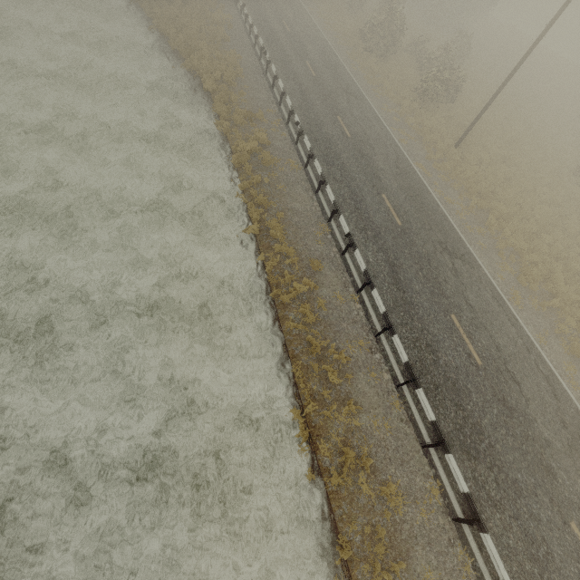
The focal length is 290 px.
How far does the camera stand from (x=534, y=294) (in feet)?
48.4

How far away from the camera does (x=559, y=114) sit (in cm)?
2888

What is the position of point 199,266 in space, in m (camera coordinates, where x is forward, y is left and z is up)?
(12.14, 3.77, 0.97)

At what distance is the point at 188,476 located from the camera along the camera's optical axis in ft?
27.8

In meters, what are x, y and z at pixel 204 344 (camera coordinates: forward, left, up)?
(10.52, 3.11, -1.99)

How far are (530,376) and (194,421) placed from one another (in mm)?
13114

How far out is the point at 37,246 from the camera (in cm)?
1118

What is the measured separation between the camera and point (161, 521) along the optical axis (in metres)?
7.84

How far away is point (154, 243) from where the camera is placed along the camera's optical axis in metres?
12.3

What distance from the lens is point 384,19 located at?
2425 cm

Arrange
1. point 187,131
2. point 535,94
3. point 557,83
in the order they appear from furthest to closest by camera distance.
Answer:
point 557,83, point 535,94, point 187,131

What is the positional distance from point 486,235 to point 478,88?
21.3 meters

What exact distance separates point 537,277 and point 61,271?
2176 cm

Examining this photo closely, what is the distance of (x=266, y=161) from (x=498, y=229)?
1398cm

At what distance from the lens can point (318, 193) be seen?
1505 centimetres

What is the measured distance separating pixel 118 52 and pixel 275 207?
16489 millimetres

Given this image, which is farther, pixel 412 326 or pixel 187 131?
pixel 187 131

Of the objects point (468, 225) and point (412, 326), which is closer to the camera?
point (412, 326)

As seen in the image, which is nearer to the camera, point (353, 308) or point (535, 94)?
point (353, 308)

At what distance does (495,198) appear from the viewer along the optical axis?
1862 cm

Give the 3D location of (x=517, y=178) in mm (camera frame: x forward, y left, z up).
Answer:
(20172, -15791, 7722)

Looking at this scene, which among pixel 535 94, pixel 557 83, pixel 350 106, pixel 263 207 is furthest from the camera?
pixel 557 83

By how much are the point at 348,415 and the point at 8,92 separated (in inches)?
894
